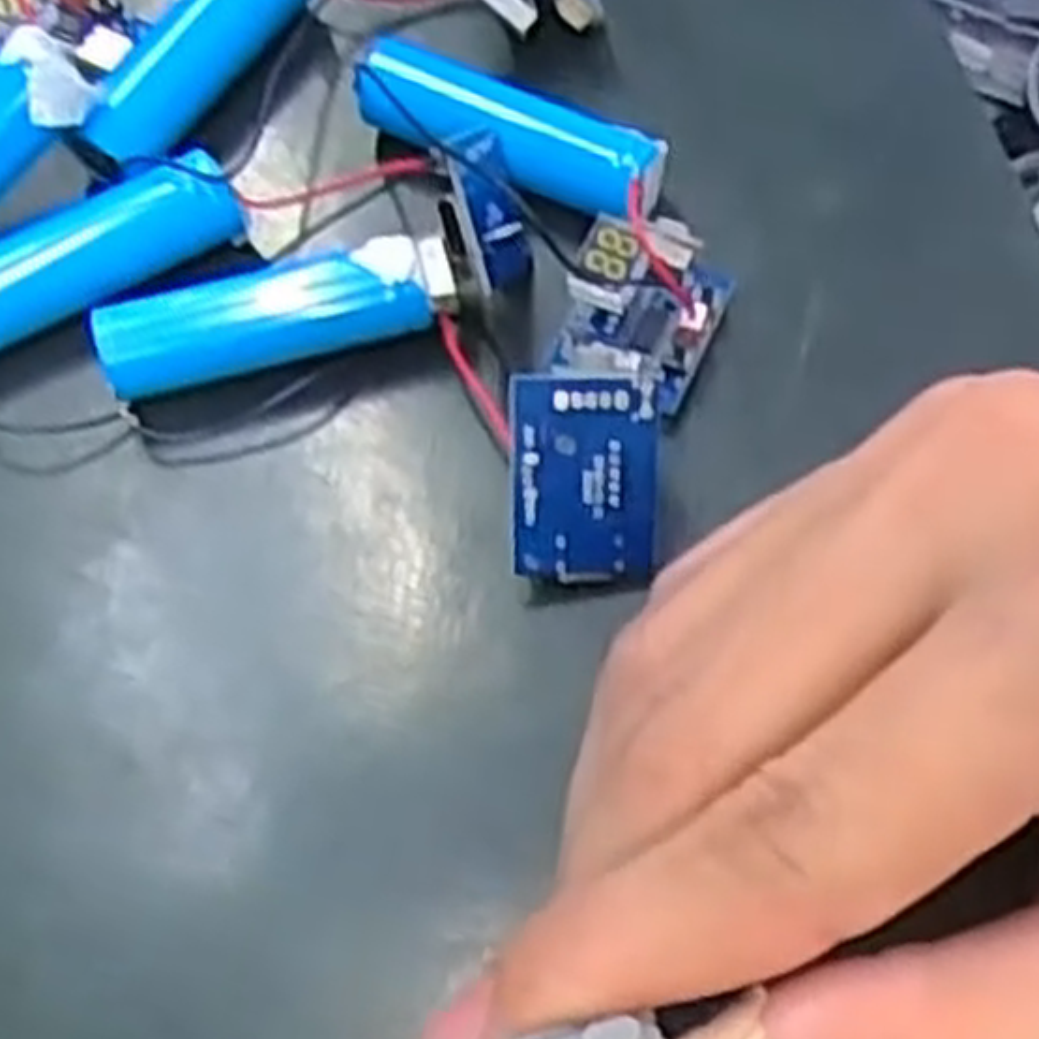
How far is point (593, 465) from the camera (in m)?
0.217
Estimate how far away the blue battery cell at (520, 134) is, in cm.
24.6
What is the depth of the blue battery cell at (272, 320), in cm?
23.1
